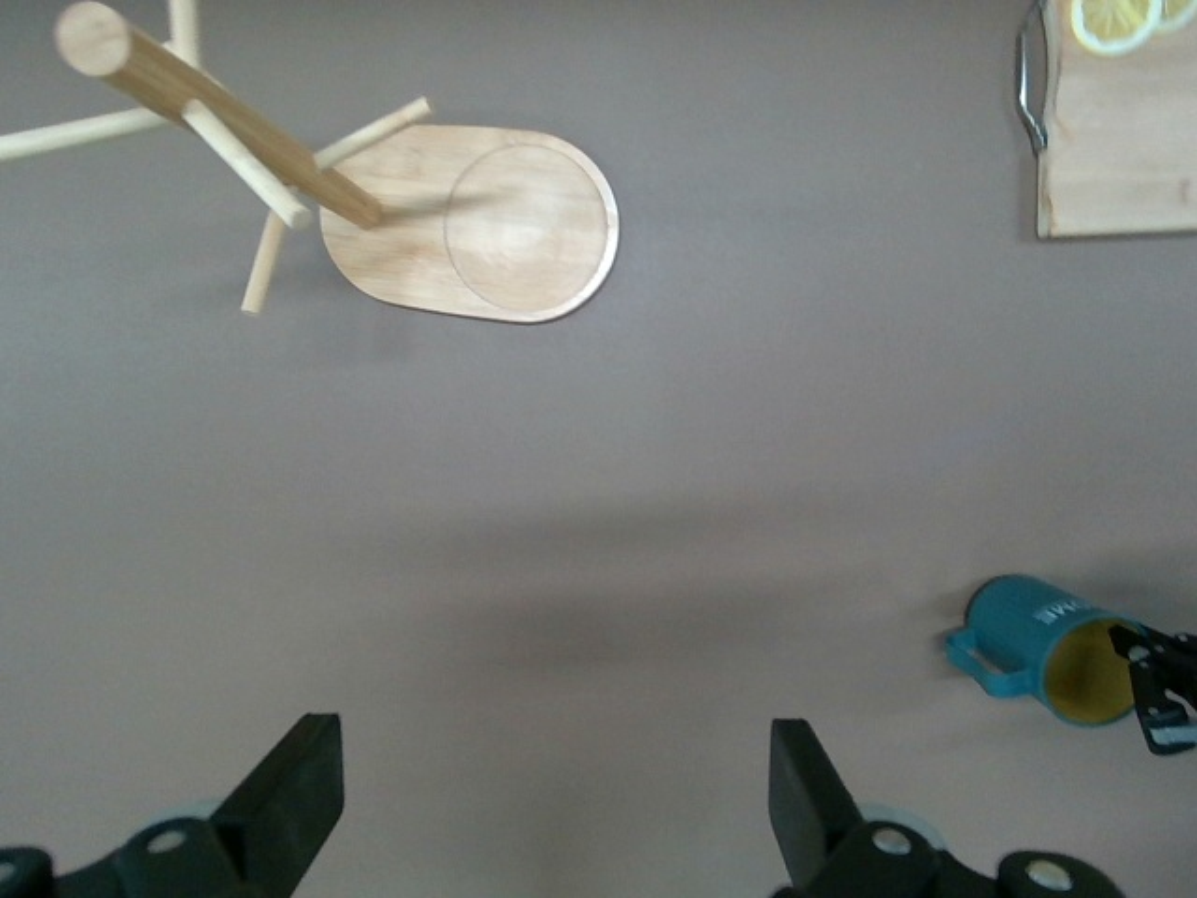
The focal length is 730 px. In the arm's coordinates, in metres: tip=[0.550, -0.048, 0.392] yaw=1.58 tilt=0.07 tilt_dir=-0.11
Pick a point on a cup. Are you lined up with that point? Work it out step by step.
Cup: pixel (1033, 640)
Going straight down, the gripper lands at: (595, 454)
Offset right in the image ≈ 0.297 m
Offset up in the image ≈ -0.120 m
Image right, in the arm's axes = (cos(yaw), sin(yaw)) = (cos(1.58), sin(1.58)) = (-0.009, 1.000)
Image up, in the arm's axes = (-sin(yaw), cos(yaw)) = (-1.000, -0.009)
Move = offset right × image right + offset up × image up = 0.297 × (-0.009, 1.000) + (-0.120) × (-1.000, -0.009) = (0.117, 0.298) m
Target = tip + move = (0.550, -0.048) + (0.117, 0.298) = (0.667, 0.250) m
Length of the move = √(0.117² + 0.298²) = 0.320 m
Lined up (within 0.02 m)? 0.320 ≥ 0.02, so no
